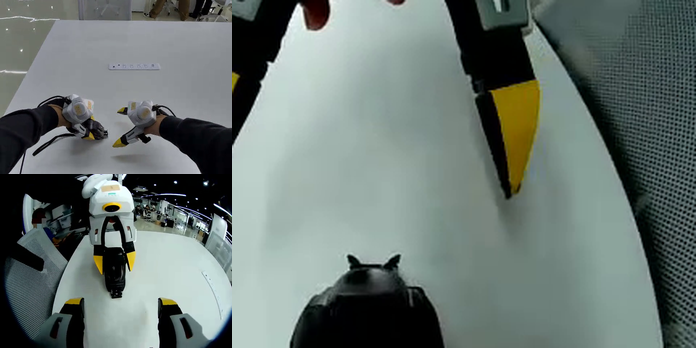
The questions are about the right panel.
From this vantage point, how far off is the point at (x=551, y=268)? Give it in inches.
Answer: About 7.4 in.
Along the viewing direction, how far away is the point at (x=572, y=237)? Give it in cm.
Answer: Roughly 20.3 cm from the viewpoint.
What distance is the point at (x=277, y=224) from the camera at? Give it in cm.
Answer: Close to 16.4 cm.
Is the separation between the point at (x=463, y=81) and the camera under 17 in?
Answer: Yes.
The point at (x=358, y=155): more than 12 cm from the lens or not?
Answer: Yes.
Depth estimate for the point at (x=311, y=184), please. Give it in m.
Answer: Around 0.183 m.
